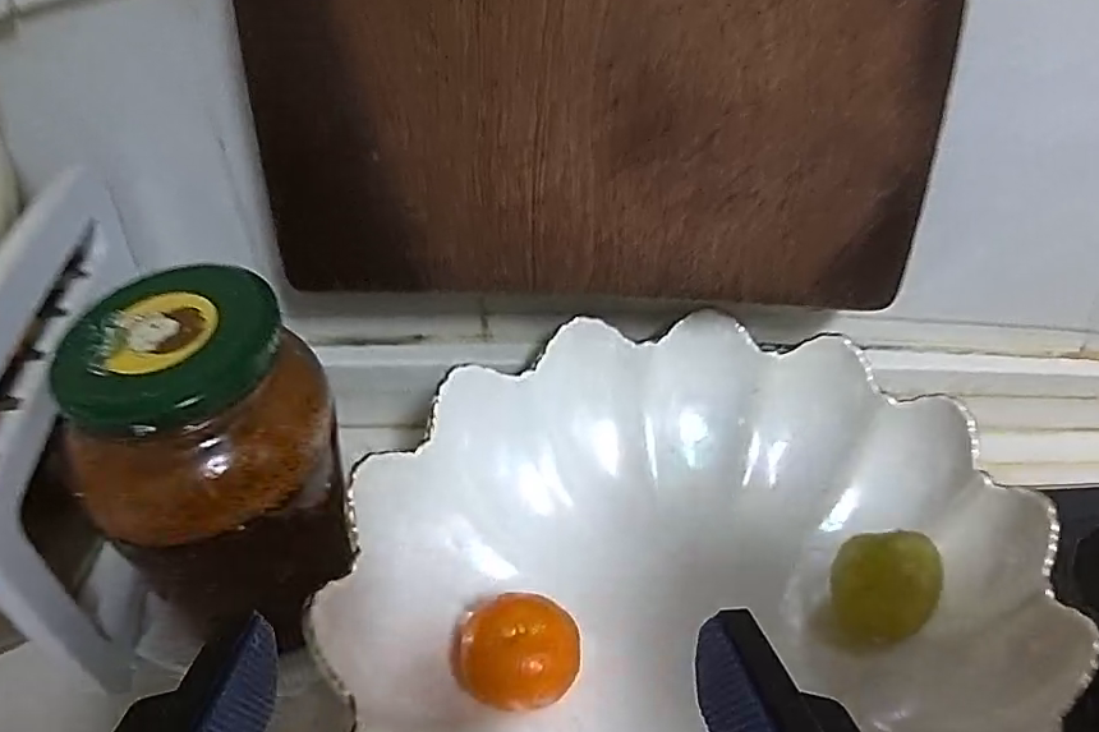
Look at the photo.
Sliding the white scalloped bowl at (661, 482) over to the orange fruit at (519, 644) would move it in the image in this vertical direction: down.
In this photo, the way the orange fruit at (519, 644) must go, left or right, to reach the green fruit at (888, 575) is right.
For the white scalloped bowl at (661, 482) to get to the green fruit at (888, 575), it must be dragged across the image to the right.
